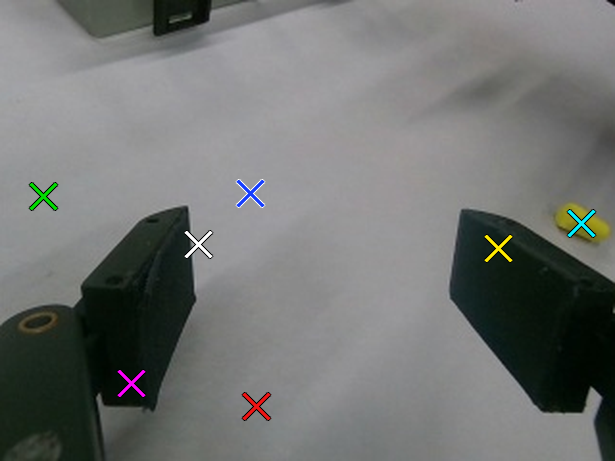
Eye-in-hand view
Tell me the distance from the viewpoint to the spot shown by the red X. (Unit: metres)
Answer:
0.114
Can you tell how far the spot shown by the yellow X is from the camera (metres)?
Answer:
0.079
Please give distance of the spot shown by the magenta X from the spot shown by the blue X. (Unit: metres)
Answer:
0.092
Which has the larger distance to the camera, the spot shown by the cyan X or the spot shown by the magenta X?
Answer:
spot shown by the cyan X
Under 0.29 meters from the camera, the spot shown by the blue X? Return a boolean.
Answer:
True
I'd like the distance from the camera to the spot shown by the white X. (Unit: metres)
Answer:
0.133
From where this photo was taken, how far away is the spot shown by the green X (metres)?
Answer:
0.120
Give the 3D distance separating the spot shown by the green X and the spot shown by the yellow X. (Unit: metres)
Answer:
0.123
